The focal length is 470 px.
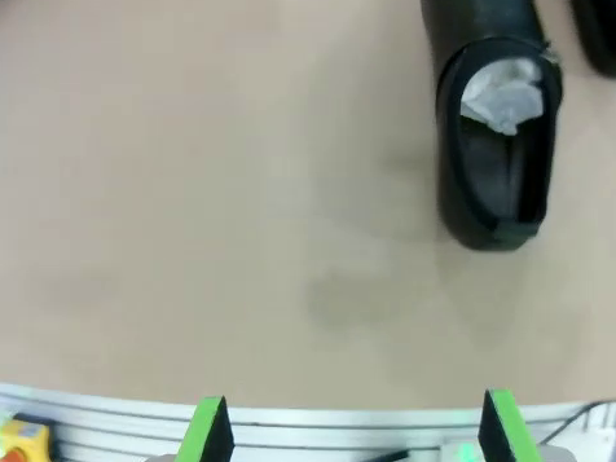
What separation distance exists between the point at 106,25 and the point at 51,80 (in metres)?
0.069

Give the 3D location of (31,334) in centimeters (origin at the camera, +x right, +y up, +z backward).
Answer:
(-26.3, -9.1, -38.4)

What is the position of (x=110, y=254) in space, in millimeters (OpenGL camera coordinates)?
(-164, -17, -368)

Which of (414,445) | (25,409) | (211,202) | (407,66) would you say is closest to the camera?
(407,66)

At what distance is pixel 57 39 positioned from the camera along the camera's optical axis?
353 mm

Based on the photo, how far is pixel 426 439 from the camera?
500 millimetres

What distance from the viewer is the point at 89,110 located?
0.357 metres

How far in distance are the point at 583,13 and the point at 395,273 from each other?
0.261 m

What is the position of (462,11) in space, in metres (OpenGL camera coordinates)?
(0.094, 0.140, -0.263)

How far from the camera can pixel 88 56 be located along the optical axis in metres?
0.352

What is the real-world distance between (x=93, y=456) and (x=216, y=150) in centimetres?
47.0

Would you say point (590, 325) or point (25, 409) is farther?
point (25, 409)

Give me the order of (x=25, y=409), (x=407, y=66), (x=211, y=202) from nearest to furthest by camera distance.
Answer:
(x=407, y=66) → (x=211, y=202) → (x=25, y=409)

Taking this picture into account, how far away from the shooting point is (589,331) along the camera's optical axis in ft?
1.121

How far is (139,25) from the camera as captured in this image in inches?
13.64

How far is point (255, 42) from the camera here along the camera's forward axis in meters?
0.341

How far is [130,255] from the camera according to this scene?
0.366m

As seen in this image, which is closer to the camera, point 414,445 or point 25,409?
point 414,445

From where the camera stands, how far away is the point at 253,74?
34.4cm

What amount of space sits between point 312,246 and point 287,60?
5.62 inches

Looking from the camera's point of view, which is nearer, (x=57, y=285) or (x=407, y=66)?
(x=407, y=66)

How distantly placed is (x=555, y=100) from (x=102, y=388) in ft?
1.394

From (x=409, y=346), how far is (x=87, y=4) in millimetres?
399
